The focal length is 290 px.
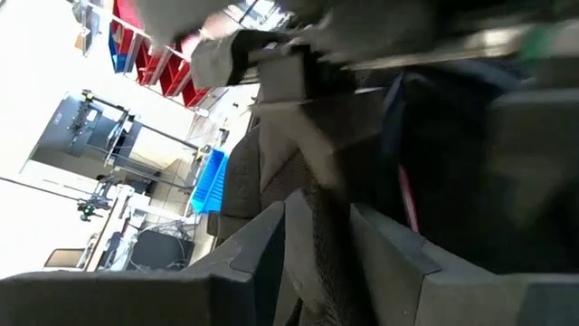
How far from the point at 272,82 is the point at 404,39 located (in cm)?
5.1

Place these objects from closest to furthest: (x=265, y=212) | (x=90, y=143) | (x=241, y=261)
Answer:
(x=241, y=261) → (x=265, y=212) → (x=90, y=143)

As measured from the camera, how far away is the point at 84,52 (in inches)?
123.37

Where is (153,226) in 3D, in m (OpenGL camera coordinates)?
(-1.312, -0.578, -2.754)

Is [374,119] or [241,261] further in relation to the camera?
[374,119]

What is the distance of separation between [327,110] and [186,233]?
300.4 centimetres

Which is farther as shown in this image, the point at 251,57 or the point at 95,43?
the point at 95,43

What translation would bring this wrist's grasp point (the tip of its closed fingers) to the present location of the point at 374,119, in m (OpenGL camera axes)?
(0.022, 0.037, -0.005)

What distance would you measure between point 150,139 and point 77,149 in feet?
2.39

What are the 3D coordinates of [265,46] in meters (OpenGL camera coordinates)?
(-0.011, 0.048, -0.117)

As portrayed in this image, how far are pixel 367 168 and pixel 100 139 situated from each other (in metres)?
3.05

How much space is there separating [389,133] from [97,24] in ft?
12.29

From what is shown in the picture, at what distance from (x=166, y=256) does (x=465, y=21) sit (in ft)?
9.50

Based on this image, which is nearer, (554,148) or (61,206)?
(554,148)

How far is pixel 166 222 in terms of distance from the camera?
290.3 centimetres

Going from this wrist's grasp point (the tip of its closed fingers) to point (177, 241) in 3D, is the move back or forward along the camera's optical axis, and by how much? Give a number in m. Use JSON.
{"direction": "forward", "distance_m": 2.584}

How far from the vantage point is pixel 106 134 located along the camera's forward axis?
262.3 cm

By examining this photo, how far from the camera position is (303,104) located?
10.5cm

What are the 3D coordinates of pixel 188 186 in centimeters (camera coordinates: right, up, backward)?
(-111.8, -22.0, -315.8)

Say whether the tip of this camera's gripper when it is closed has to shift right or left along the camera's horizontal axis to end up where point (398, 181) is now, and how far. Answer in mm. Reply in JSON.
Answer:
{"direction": "right", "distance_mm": 35}

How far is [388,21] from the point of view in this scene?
87 mm

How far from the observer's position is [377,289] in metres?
0.08

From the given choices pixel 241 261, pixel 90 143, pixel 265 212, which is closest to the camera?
pixel 241 261

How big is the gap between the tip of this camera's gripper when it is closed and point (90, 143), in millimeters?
3046

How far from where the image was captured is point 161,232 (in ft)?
8.76

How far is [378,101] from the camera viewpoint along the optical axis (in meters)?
0.12

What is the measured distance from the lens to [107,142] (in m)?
2.63
